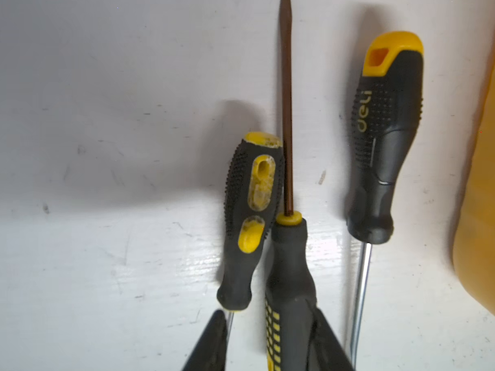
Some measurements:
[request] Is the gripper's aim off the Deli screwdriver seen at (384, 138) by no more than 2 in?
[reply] nope
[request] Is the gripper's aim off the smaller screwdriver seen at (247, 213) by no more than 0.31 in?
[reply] nope
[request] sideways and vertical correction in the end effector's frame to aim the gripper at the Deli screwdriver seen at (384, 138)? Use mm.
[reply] The sideways and vertical offset from the gripper's axis to the Deli screwdriver seen at (384, 138) is 54 mm to the right and 42 mm up.
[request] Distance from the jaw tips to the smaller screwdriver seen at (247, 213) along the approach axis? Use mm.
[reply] The remaining forward travel before the fingers are even with the smaller screwdriver seen at (247, 213) is 34 mm.
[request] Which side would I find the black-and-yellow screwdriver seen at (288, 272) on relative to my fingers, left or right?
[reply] Compared with the jaws, the black-and-yellow screwdriver seen at (288, 272) is off to the right.
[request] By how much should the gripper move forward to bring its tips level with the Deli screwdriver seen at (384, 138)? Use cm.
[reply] The approach-axis offset between the TCP and the Deli screwdriver seen at (384, 138) is 5.3 cm.
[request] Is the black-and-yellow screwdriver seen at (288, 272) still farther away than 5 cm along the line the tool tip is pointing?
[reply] nope
